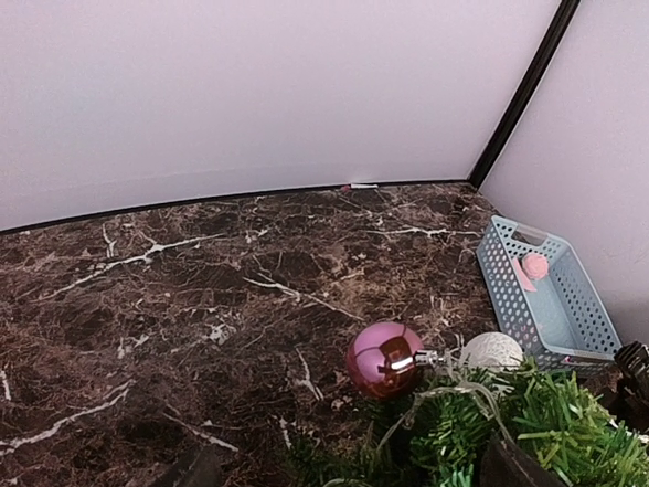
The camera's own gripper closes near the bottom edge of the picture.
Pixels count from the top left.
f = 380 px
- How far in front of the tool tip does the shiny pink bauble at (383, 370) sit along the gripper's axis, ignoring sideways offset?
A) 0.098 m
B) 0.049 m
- A) 0.098 m
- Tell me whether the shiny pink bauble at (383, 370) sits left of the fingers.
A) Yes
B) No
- B) No
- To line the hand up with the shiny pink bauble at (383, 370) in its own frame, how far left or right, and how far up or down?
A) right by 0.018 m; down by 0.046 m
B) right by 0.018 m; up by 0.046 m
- A) right by 0.018 m; down by 0.046 m
